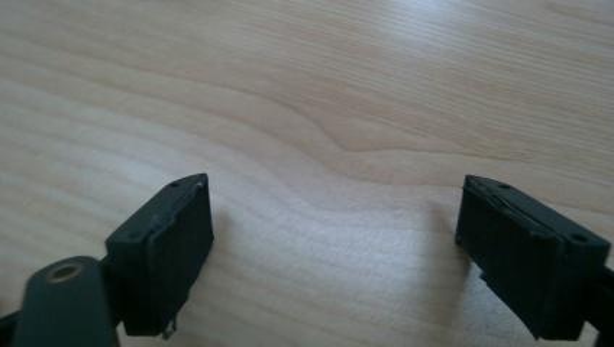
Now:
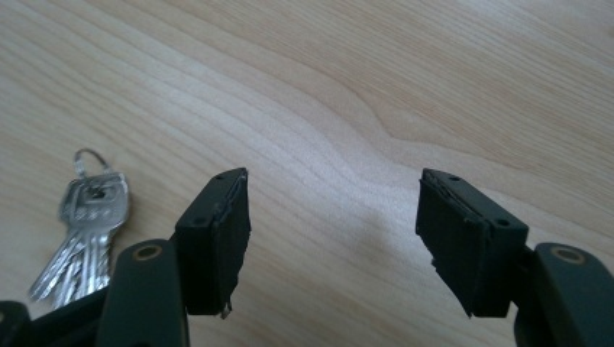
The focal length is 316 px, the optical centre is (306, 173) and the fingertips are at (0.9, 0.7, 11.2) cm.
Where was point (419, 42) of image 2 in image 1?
[354, 44]
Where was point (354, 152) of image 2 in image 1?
[302, 177]
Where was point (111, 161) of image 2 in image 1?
out of view
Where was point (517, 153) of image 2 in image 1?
[499, 142]
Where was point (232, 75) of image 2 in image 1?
[137, 114]
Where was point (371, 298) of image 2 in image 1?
out of view
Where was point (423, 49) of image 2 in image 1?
[361, 50]
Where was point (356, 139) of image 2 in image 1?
[303, 161]
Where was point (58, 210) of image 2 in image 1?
out of view
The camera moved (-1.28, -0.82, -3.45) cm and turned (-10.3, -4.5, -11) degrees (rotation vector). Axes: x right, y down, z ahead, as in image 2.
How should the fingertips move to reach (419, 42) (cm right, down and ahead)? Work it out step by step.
Same point in image 1: (354, 44)
Lens distortion: small
With the camera's turn undone = (354, 44) rotated by (10.3, 4.5, 11) degrees = (418, -15)
Parallax in y = -15 − 42 = -57 px
Pixels from centre = -15 − 173 = -188 px
Depth = (focal length × move down − pixels from centre × move ahead) ÷ parallax = (316 × (-0.82) − (-188) × (-3.45)) ÷ (-57) = (-259.12 − 648.6) ÷ (-57) = -907.72 ÷ (-57) = 15.9 cm
Right of the camera = (x − centre x) × depth ÷ focal length = (419 − 306) × 15.9 ÷ 316 = 5.7 cm
Down from the camera = (y − centre y) × depth ÷ focal length = (42 − 173) × 15.9 ÷ 316 = -6.6 cm
From the fingertips = (right, down, depth) − fingertips = (5.7, -6.6, 15.9) − (0.9, 0.7, 11.2) = (4.8, -7.3, 4.7) cm
If I closed now, would that point be between the fingertips? no
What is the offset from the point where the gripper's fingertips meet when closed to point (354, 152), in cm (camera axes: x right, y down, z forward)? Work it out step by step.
Same point in image 1: (302, 177)
Lens distortion: small
With the camera's turn undone = (302, 177) rotated by (10.3, 4.5, 11) degrees = (332, 122)
Parallax in y = 122 − 152 = -30 px
Pixels from centre = 122 − 173 = -51 px
Depth = (focal length × move down − pixels from centre × move ahead) ÷ parallax = (316 × (-0.82) − (-51) × (-3.45)) ÷ (-30) = (-259.12 − 175.95) ÷ (-30) = -435.07 ÷ (-30) = 14.5 cm
Right of the camera = (x − centre x) × depth ÷ focal length = (354 − 306) × 14.5 ÷ 316 = 2.2 cm
Down from the camera = (y − centre y) × depth ÷ focal length = (152 − 173) × 14.5 ÷ 316 = -1.0 cm
From the fingertips = (right, down, depth) − fingertips = (2.2, -1.0, 14.5) − (0.9, 0.7, 11.2) = (1.3, -1.7, 3.3) cm
If I closed now, would that point be between the fingertips? no
